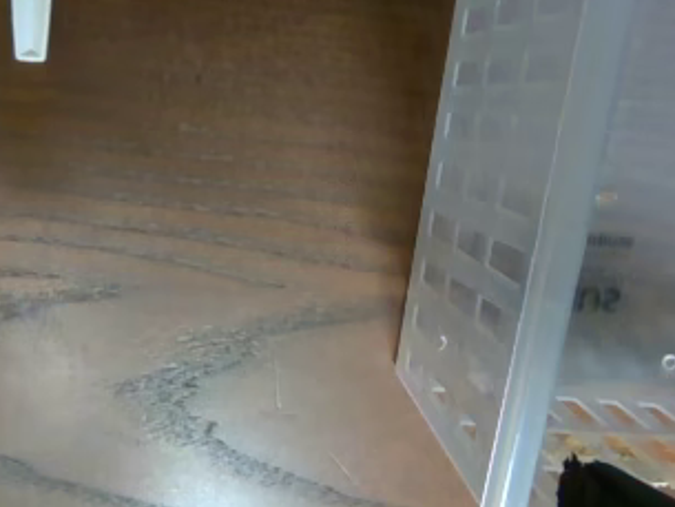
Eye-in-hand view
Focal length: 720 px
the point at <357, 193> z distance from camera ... 0.212 m.
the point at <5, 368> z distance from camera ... 0.195 m.
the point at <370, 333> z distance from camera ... 0.222 m.
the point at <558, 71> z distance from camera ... 0.134 m.
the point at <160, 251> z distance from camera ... 0.200 m.
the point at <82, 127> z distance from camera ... 0.187 m.
